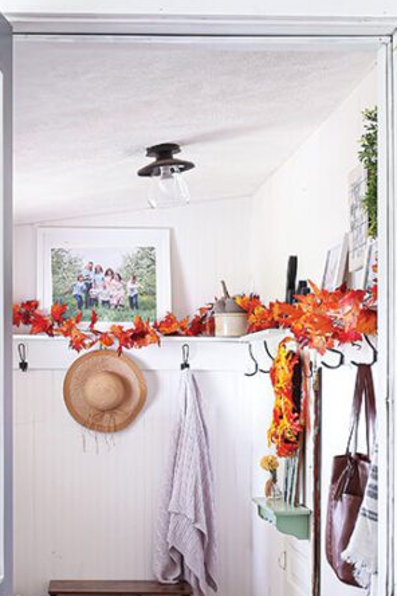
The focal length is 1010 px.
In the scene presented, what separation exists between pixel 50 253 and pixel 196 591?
6.41ft

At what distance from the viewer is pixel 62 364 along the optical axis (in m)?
5.26

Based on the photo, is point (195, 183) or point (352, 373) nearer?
point (352, 373)

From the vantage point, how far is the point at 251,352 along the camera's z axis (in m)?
4.92

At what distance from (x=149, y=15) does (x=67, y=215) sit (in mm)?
3383

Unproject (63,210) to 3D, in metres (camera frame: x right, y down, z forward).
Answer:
(-0.71, -0.46, 5.31)

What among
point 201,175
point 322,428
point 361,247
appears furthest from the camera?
point 201,175

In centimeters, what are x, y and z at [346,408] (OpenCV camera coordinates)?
(49, 37, 337)

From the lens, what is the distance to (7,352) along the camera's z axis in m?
1.99

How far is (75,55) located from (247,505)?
113 inches

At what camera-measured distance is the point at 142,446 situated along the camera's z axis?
5.29 meters

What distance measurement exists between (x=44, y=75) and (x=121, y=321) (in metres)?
2.34

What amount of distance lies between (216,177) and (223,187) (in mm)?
257

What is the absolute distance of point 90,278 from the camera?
549 cm

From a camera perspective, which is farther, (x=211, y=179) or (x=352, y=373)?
(x=211, y=179)

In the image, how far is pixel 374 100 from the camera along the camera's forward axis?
10.7ft

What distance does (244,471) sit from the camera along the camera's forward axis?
5281 mm

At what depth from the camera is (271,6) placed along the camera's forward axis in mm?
2158

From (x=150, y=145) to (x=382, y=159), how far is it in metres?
2.09

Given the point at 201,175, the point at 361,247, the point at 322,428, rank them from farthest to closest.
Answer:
the point at 201,175 > the point at 322,428 > the point at 361,247

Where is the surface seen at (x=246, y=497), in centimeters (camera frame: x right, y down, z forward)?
(25, 104, 526)

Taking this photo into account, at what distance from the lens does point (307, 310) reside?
2.82 metres
